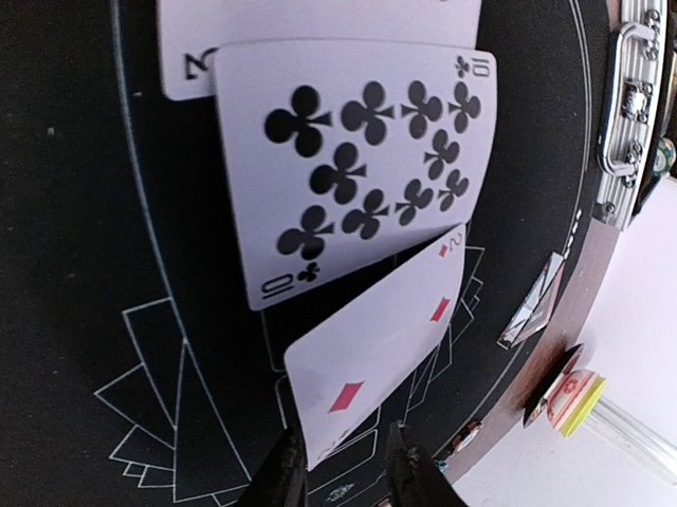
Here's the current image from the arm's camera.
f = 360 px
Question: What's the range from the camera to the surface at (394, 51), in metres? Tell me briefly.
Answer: The depth of the surface at (394, 51) is 0.076 metres.

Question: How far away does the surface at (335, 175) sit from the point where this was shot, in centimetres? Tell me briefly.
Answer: The camera is separated from the surface at (335, 175) by 8.2 centimetres.

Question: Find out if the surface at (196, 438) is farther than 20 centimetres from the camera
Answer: No

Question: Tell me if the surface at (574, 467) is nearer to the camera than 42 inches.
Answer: Yes

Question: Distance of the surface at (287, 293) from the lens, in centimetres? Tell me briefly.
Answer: Looking through the camera, the surface at (287, 293) is about 9.0 centimetres away.

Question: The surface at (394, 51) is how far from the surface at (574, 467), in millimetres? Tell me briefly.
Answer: The surface at (574, 467) and the surface at (394, 51) are 658 millimetres apart.

